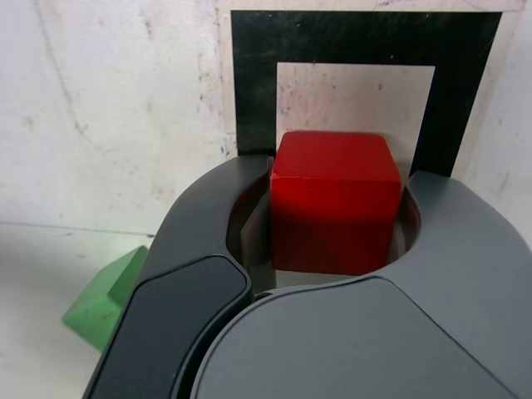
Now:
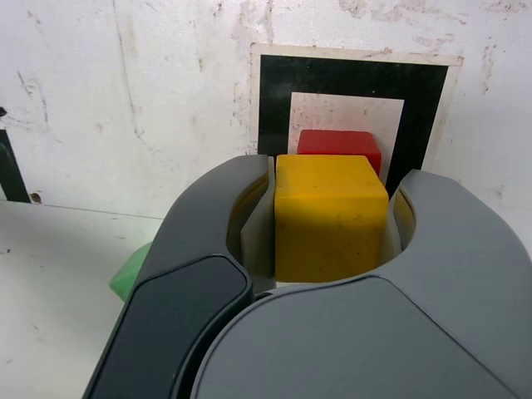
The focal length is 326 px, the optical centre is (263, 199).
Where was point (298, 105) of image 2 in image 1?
[288, 81]
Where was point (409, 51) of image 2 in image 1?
out of view
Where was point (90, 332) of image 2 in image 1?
[62, 358]
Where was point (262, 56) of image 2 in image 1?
[232, 12]
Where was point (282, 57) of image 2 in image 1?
[260, 13]
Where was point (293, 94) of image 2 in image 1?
[280, 65]
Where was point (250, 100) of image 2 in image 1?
[222, 77]
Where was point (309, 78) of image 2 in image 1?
[301, 41]
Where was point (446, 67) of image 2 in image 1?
[499, 15]
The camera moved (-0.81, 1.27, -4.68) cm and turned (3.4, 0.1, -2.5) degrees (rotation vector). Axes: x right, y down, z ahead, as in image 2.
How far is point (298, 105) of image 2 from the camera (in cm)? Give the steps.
Match in image 1: (288, 81)
Lens distortion: small
Corrected for the turn = (288, 81) rotated by (-3.4, -0.1, 2.5) degrees = (292, 104)
Disparity in x = 292 - 298 = -6 px, too small to triangulate
Depth by eye ≈ 18.0 cm
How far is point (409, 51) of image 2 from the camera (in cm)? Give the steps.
Match in image 1: out of view, so can't triangulate
Depth by eye ≈ 16.0 cm
